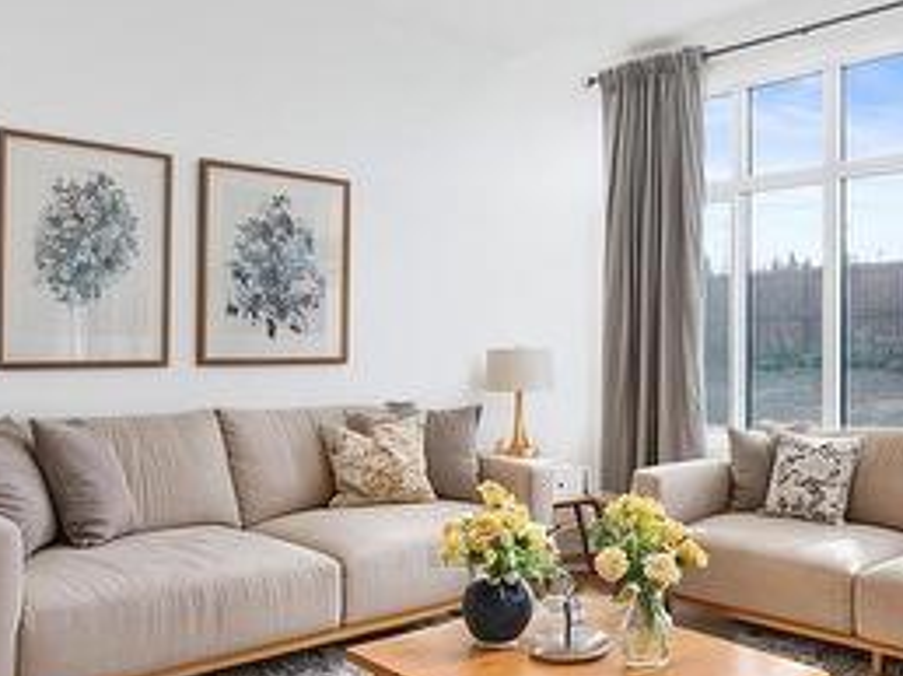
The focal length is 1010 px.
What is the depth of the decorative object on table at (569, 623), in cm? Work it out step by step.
Edges: (566, 570), (566, 664)
Real size ≈ 23.1 cm
Size in pixels = 664 - 570 = 94 px
Depth = focal length × real size / size in pixels = 1010 × 23.1 / 94 = 248.2 cm
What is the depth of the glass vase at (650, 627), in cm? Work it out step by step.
Edges: (649, 593), (645, 671)
Real size ≈ 18.6 cm
Size in pixels = √((649 - 645)² + (671 - 593)²) = 78 px
Depth = focal length × real size / size in pixels = 1010 × 18.6 / 78 = 240.8 cm
